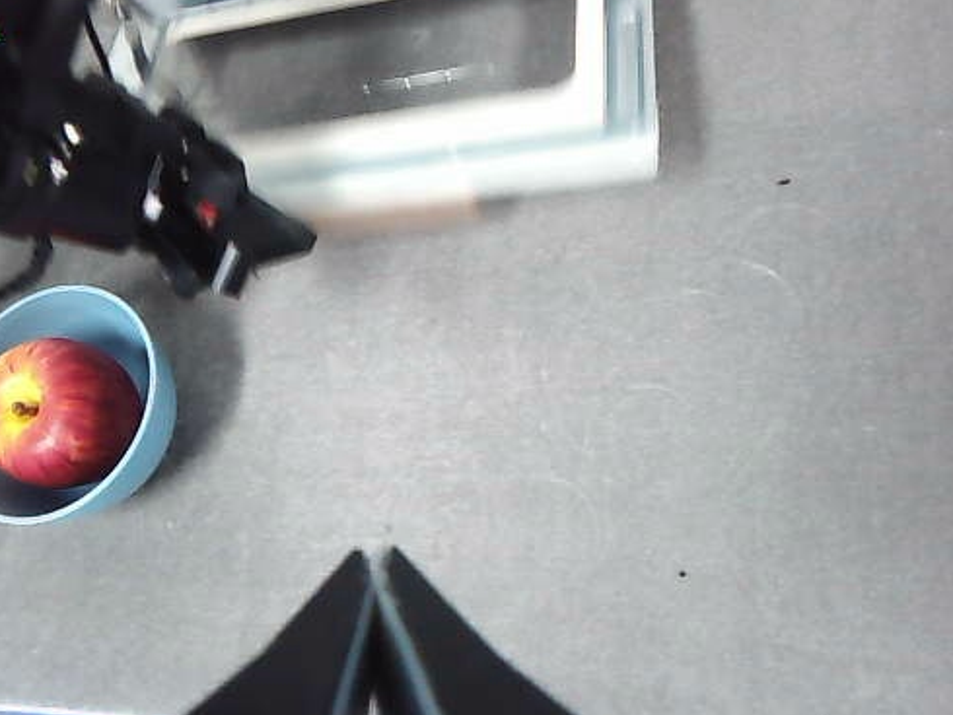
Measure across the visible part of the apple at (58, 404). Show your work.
Actual size ≈ 7.0 cm
Edges: (22, 478), (89, 344)
Size in the image = √((89 − 22)² + (478 − 344)²) = 150 px
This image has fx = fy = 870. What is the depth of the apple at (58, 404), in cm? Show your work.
Depth = focal length × actual size / size in the image = 870 × 7.0 / 150 = 40.6 cm
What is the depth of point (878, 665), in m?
0.34
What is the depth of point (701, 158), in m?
0.42
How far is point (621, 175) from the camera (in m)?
0.43
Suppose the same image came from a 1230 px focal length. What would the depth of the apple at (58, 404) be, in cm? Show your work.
Depth = focal length × actual size / size in the image = 1230 × 7.0 / 150 = 57.4 cm
